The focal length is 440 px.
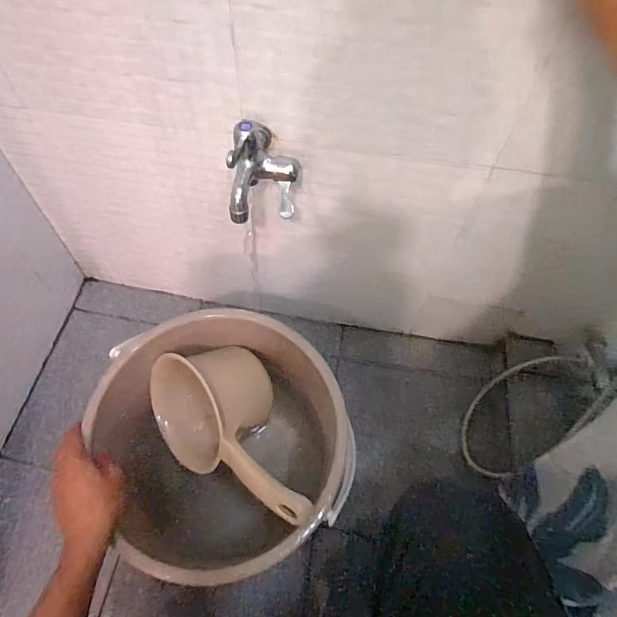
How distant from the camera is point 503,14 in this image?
381mm

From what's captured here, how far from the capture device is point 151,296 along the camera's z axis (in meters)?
0.872

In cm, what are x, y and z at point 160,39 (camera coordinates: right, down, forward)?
(-15.3, -27.8, 44.5)

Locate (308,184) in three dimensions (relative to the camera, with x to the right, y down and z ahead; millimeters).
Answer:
(0, -164, 584)

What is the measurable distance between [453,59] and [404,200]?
18.9 cm

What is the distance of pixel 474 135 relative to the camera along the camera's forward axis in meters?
0.487

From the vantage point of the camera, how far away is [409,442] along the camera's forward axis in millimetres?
797

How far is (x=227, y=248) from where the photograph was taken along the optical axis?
714 millimetres

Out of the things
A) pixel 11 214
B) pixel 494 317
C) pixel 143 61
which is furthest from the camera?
pixel 494 317

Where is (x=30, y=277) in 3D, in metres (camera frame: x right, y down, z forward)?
(-0.462, -0.052, 0.714)

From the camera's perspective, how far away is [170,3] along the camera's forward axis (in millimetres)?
412

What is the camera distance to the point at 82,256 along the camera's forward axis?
821 millimetres

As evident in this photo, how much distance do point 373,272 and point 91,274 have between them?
552mm

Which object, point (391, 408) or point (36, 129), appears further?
point (391, 408)

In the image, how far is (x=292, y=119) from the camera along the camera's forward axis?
19.84 inches

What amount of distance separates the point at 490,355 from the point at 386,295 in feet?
0.697

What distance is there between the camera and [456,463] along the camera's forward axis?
2.473 ft

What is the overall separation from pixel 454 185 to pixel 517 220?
102mm

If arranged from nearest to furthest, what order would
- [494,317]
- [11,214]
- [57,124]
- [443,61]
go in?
1. [443,61]
2. [57,124]
3. [11,214]
4. [494,317]

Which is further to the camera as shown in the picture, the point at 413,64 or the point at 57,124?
the point at 57,124

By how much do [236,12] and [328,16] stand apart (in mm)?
90

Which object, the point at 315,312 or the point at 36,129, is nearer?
the point at 36,129

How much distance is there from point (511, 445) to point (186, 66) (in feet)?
2.339
